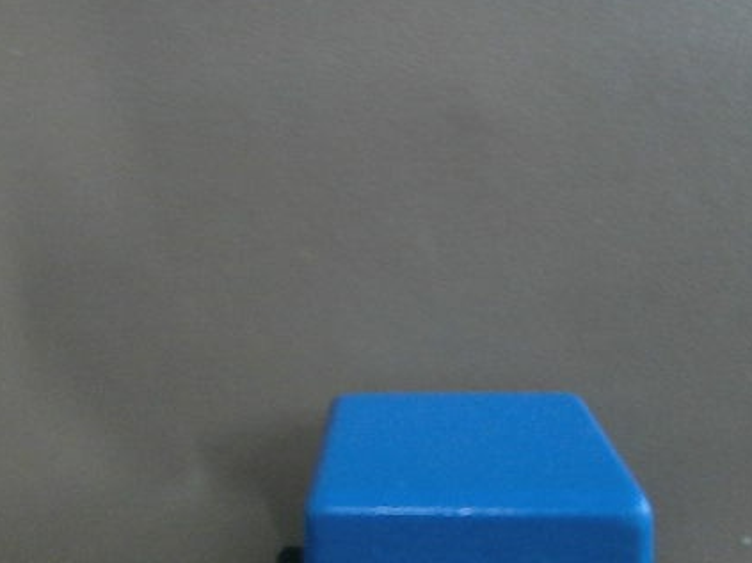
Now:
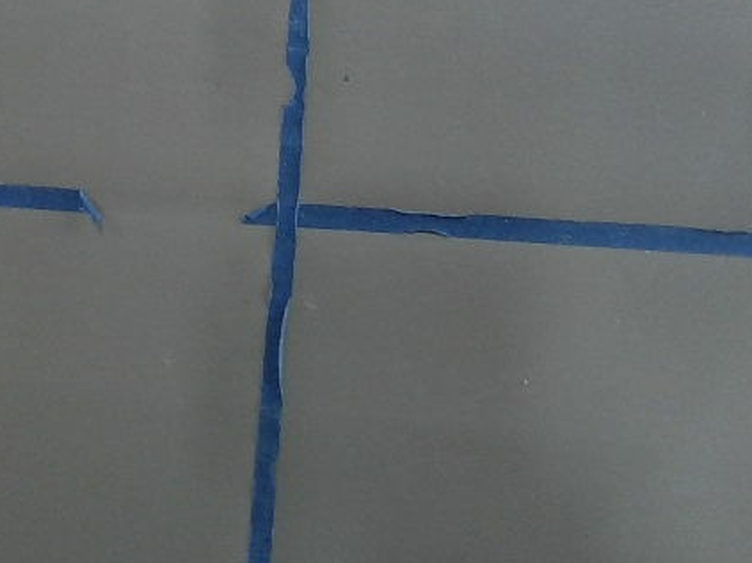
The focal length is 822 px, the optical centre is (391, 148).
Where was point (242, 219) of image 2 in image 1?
out of view
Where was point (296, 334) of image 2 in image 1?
out of view
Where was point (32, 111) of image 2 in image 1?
out of view
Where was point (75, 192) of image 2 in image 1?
out of view
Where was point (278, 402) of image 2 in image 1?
out of view
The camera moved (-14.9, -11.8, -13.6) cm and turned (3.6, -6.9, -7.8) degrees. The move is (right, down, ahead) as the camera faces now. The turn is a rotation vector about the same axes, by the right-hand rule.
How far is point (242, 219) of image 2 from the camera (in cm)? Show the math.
Match in image 1: out of view, so can't triangulate
Estimated depth ~ 34.3 cm
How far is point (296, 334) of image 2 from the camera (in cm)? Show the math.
Match in image 1: out of view, so can't triangulate
Estimated depth ~ 33.8 cm
